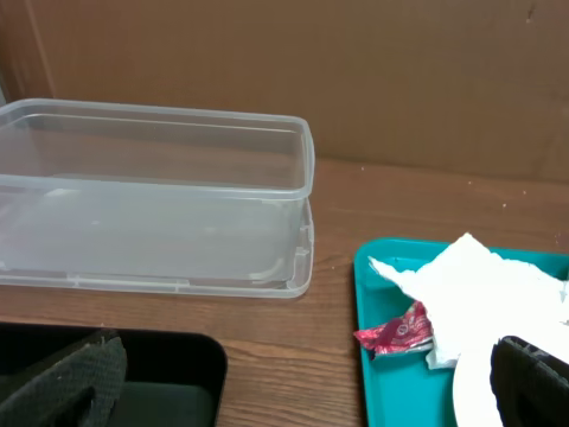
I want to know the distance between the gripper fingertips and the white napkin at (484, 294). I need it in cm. 28.4 cm
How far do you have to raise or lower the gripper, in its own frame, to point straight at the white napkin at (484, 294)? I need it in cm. 13.7 cm down
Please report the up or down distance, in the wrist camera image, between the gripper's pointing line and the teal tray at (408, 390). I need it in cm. 15.7 cm down
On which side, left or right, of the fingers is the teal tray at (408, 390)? right
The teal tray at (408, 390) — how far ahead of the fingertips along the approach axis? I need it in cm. 11.7 cm
